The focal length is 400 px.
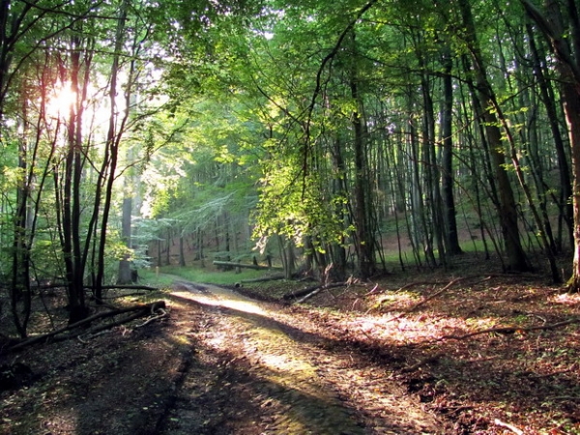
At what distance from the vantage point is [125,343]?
7.83m

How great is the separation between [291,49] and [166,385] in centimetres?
873

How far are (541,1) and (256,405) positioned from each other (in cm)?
985

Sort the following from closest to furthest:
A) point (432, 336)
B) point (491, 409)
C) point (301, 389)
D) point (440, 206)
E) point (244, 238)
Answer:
point (491, 409), point (301, 389), point (432, 336), point (440, 206), point (244, 238)

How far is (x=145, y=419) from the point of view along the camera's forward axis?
14.6 ft

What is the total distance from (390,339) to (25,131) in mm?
9425

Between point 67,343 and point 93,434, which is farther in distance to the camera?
point 67,343

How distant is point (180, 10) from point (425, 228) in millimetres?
9319

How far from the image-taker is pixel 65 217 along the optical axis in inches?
398

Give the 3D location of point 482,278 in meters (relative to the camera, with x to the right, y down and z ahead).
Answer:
(4.70, 1.50, 9.70)

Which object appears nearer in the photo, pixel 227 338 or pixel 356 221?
pixel 227 338

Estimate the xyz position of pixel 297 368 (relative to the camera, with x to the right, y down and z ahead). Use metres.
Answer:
(0.10, 2.05, 5.40)

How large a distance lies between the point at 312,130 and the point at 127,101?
5927mm

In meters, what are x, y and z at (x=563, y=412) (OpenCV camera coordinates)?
(2.42, 1.73, 3.52)

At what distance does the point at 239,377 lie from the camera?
216 inches

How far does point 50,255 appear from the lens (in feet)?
30.8

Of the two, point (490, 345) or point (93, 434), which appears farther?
point (490, 345)

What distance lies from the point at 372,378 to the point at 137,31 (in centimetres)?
969

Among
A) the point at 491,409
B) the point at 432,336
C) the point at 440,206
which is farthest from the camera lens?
the point at 440,206

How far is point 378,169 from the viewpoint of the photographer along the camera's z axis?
15.8 metres

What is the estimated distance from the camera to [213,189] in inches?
837

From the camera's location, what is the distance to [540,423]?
342cm

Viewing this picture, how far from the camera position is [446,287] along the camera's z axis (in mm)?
8500
